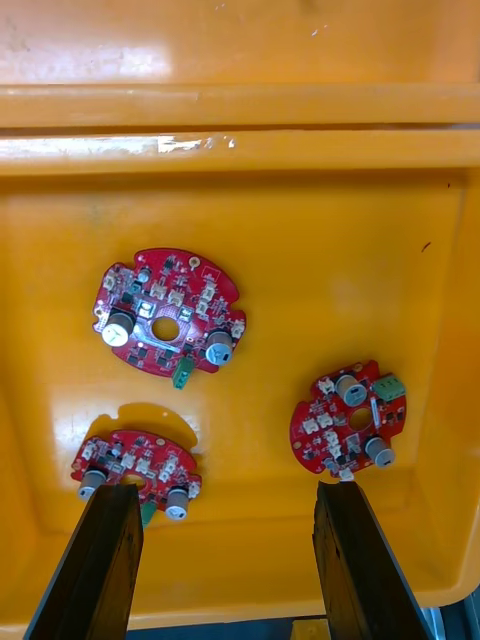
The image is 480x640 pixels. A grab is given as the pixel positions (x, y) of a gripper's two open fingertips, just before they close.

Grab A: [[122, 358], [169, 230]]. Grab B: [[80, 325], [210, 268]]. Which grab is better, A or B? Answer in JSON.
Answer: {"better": "A", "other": "finger_hits_object"}

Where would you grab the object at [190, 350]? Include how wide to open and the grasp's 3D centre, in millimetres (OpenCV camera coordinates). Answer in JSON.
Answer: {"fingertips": [[201, 384], [259, 272]], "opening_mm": 85, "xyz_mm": [-1, 14, 253]}

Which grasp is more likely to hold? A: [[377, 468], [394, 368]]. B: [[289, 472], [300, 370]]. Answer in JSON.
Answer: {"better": "A", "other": "slips"}

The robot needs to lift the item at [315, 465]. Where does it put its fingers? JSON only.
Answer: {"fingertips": [[281, 413], [392, 438]]}

